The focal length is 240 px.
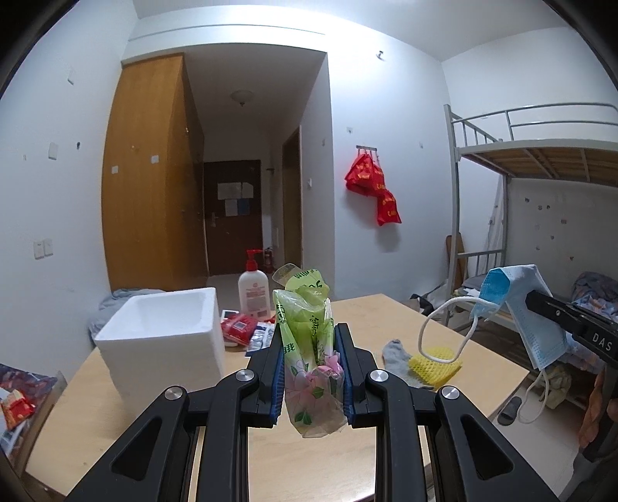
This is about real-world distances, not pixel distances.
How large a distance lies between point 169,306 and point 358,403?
0.41 metres

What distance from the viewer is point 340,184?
177.8 cm

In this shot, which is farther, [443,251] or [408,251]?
[443,251]

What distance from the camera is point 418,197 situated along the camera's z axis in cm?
205.8

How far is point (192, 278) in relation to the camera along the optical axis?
2.45 metres

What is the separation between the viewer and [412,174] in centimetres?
198.7

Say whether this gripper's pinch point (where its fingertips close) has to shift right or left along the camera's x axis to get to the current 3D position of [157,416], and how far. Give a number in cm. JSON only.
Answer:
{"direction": "left", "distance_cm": 4.9}

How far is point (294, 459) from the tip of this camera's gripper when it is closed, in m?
0.23

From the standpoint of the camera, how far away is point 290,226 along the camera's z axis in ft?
10.39

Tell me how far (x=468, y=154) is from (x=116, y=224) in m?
2.60

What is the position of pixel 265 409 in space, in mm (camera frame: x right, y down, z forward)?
(-15, 47, 69)

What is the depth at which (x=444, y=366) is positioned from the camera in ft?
1.19

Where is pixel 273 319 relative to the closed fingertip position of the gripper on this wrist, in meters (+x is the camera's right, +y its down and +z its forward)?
(-0.096, 0.094, 0.469)

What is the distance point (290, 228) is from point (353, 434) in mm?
3026

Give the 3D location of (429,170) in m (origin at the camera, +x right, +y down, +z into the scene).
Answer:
(1.207, -1.003, 2.049)

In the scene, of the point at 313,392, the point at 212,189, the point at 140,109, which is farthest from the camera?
the point at 212,189

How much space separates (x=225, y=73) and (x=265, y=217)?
276.1 cm

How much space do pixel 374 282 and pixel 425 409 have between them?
2072 millimetres

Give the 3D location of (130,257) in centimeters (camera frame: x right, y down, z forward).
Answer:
(-137.9, -9.0, 144.5)

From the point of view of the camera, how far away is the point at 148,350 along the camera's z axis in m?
0.23

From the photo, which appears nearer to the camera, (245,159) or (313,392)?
(313,392)

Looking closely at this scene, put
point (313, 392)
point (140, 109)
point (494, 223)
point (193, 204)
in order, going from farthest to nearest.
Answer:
point (193, 204) → point (494, 223) → point (140, 109) → point (313, 392)

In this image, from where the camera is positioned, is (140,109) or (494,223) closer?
(140,109)

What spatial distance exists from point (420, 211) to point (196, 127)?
3.01 metres

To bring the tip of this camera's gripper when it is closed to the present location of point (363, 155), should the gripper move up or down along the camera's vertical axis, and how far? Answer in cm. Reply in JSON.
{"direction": "up", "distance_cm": 95.0}

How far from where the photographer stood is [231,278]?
3924mm

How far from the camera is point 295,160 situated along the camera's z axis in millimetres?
2662
